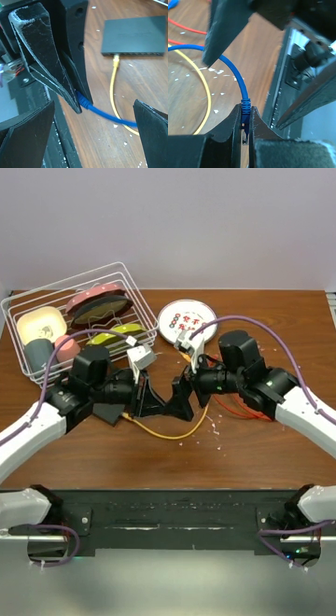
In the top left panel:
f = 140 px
Query: will need to grip the switch at column 134, row 35, how wide is it
Use a full sentence.
Result: The true width of the switch at column 134, row 35 is 102 millimetres.
Query: The switch at column 134, row 35 — real length? Use a full sentence.
Result: A ruler laid along the switch at column 134, row 35 would read about 158 millimetres.
